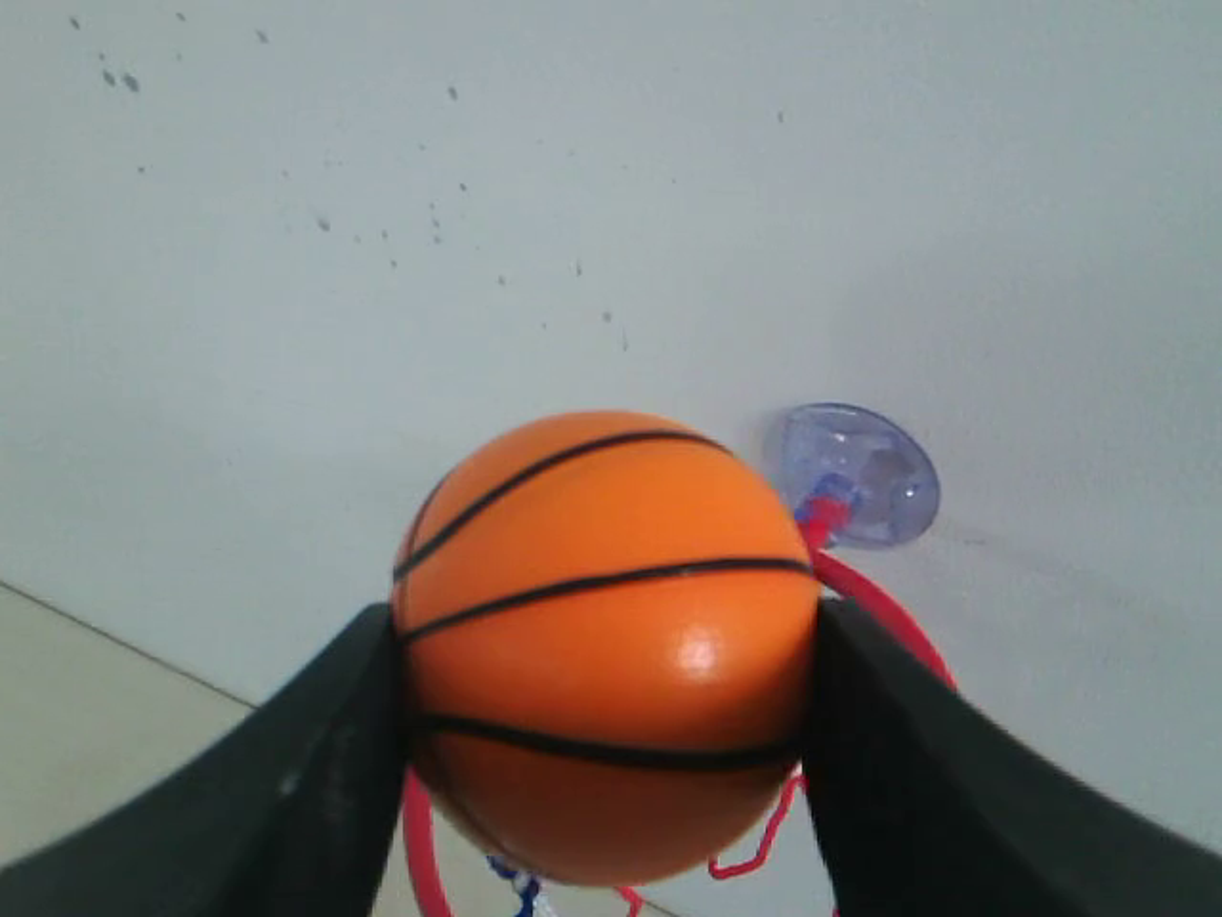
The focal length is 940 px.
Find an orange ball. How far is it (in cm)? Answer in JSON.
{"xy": [604, 597], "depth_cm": 10.0}
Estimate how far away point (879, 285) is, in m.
0.195
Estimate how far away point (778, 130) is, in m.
0.186
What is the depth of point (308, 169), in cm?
25.6
